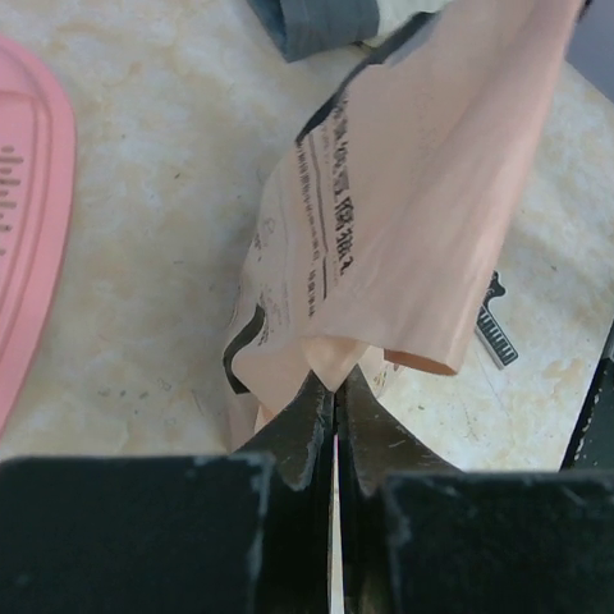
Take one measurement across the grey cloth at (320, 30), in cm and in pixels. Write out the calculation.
Physical span ≈ 10.1 cm
Edges: (267, 30), (376, 30)
Span in the image = 376 - 267 = 109 px
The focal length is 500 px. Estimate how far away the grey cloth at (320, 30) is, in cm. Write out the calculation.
Distance from the camera = focal length · physical span / span in the image = 500 · 10.1 / 109 = 46.3 cm
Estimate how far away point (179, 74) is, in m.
0.419
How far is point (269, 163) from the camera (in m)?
0.424
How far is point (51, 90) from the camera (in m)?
0.289
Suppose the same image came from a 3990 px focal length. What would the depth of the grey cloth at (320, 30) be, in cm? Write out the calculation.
Distance from the camera = focal length · physical span / span in the image = 3990 · 10.1 / 109 = 369.7 cm
